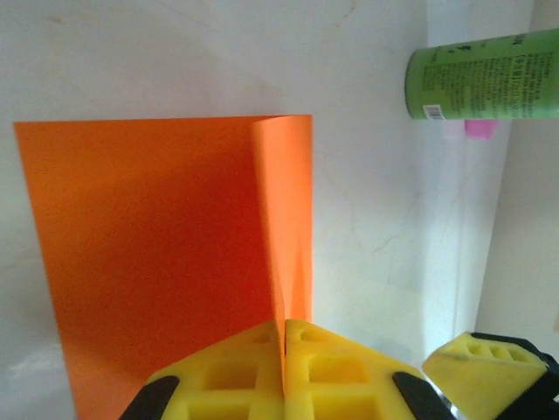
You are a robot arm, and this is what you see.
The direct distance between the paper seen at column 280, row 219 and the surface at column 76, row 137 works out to 0.084 meters.
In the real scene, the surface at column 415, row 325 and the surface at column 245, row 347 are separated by 0.309 meters, point to point.
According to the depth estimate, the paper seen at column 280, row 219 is 0.149 meters from the camera.
